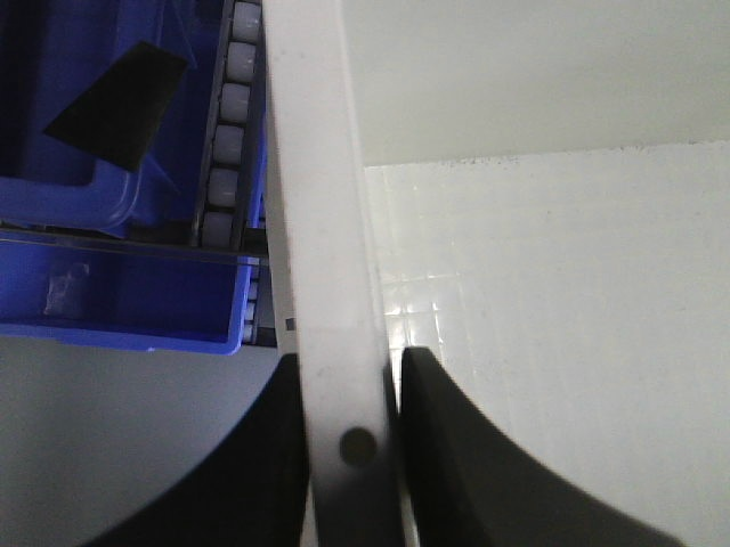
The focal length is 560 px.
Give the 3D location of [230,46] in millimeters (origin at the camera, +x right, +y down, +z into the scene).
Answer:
(-96, -162, 453)

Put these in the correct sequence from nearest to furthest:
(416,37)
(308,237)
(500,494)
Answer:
(500,494) < (308,237) < (416,37)

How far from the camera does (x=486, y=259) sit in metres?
0.330

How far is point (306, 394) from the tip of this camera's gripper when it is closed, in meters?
0.027

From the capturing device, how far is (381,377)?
0.095m

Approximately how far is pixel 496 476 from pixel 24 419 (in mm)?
1143

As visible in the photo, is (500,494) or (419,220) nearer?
(500,494)

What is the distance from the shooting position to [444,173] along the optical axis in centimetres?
33.5

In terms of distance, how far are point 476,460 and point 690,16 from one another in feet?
0.743

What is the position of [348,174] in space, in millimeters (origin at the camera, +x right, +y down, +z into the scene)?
(-1, -14, 104)

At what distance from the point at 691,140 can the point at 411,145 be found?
0.621 ft

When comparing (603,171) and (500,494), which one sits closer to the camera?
(500,494)

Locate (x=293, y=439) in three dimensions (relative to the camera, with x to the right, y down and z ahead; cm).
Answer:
(-0.9, 3.0, 8.8)

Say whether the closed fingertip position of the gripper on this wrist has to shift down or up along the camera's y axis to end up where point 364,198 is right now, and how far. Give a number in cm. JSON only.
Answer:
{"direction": "up", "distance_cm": 3.9}

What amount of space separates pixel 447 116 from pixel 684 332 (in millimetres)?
198

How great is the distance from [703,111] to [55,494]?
3.667 ft

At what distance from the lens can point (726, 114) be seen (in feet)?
1.042

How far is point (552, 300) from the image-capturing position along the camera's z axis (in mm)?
331

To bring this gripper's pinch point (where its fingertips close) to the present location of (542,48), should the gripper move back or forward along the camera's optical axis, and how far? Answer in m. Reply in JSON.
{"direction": "forward", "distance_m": 0.109}

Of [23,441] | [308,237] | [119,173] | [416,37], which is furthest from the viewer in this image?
[23,441]

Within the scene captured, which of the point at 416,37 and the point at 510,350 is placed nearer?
the point at 416,37

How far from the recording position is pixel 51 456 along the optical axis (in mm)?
1006

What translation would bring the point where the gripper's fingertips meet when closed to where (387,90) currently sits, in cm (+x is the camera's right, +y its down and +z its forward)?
(1.5, -9.8, 12.2)

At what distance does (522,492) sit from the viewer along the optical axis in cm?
6.9

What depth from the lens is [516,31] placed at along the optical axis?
8.55 inches

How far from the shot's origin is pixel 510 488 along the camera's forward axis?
2.77 inches

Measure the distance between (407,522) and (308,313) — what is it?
39 millimetres
